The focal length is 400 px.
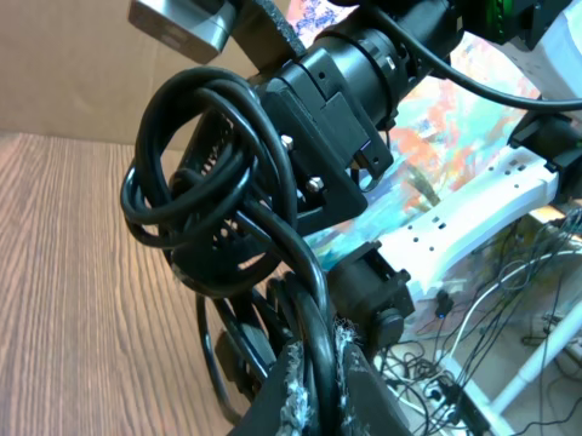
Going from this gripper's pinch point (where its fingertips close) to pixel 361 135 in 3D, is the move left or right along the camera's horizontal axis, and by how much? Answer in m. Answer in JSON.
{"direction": "right", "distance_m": 0.023}

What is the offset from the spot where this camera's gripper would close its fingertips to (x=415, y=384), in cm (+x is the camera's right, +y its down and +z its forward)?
(51.2, 66.5, 150.6)

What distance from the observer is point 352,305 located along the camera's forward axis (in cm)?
37.2

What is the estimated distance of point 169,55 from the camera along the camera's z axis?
73.5cm

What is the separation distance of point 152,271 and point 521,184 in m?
0.457

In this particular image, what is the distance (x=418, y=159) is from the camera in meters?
1.154

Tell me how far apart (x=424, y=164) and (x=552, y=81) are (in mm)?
908

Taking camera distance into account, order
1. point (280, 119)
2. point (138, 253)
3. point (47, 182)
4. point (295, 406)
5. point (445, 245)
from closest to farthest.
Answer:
1. point (295, 406)
2. point (280, 119)
3. point (445, 245)
4. point (138, 253)
5. point (47, 182)

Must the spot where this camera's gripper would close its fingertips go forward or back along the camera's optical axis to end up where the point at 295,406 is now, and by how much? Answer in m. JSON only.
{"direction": "back", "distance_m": 0.029}

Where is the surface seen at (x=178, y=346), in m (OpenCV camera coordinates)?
(-0.124, 0.144, 0.454)

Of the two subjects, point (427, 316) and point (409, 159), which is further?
point (427, 316)

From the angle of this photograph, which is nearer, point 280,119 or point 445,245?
point 280,119

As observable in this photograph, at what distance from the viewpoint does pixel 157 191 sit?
0.138 metres

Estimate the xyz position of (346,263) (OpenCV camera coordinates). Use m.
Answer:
(0.057, 0.046, 0.399)

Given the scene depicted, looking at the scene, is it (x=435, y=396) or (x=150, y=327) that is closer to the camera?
(x=150, y=327)

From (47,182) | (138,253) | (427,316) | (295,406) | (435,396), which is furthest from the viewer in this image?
(427,316)

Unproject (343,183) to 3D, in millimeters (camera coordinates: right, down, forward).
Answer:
(23, -15, 165)

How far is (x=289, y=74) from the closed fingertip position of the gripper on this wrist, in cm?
11.2

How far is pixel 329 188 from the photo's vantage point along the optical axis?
16.8cm

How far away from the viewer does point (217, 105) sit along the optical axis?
0.411 ft

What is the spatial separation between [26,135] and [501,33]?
77.4 cm

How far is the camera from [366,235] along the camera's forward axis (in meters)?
1.257

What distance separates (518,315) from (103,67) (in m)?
2.402

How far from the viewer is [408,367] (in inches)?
65.99

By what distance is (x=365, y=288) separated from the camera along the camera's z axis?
372mm

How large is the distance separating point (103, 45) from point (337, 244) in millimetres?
795

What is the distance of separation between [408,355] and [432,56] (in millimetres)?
1758
